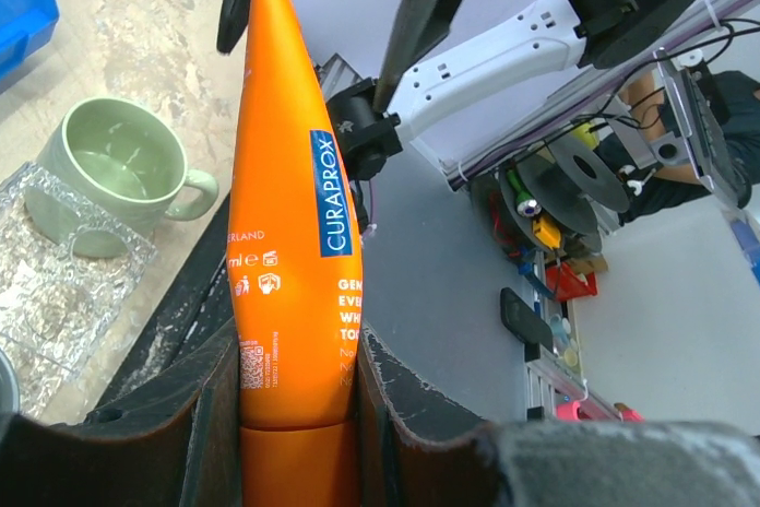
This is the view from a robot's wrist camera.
The separation between the fingertips and the pale-green mug at column 115, row 156 measures 31.3 centimetres.
The camera's distance to the orange tube at column 294, row 242 comes out to 11.3 centimetres.
The camera sees the blue bin at column 4, row 12 at a depth of 39.0 centimetres.
Relative to the jaws, the side-to-side position of the orange tube at column 294, row 242 is 0.1 centimetres left.
The blue bin at column 4, row 12 is positioned to the gripper's left.
